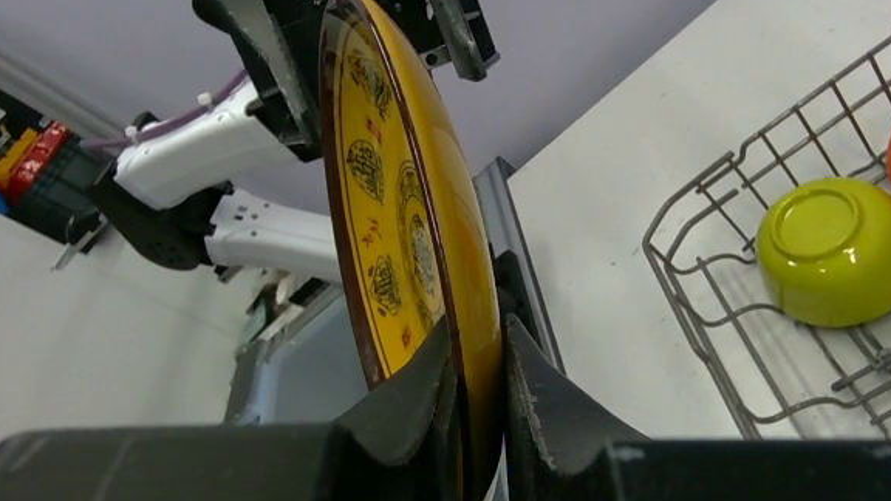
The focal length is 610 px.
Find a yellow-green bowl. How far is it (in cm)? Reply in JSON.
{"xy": [842, 248], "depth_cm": 39.8}
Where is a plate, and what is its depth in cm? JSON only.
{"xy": [416, 268], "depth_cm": 20.1}
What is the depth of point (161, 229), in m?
0.56
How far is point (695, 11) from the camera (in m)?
0.79
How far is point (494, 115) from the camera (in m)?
0.85
